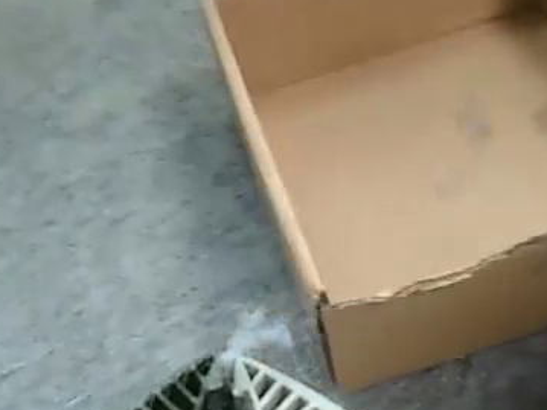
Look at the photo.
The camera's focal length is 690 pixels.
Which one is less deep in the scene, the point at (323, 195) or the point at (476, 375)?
The point at (476, 375)
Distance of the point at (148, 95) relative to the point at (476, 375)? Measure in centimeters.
20.5cm
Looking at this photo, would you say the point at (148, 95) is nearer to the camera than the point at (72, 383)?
No
